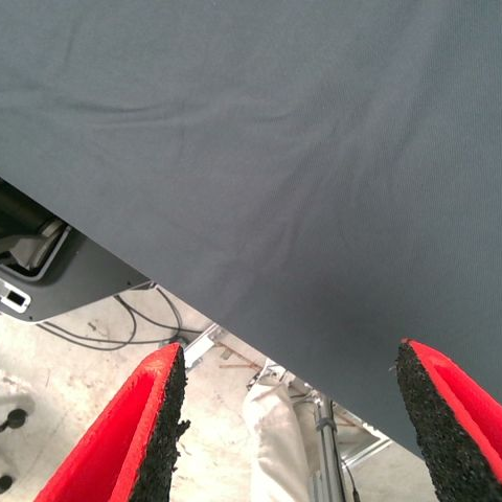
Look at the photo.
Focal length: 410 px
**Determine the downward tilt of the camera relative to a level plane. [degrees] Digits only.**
68

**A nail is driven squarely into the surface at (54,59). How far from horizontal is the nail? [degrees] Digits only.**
90

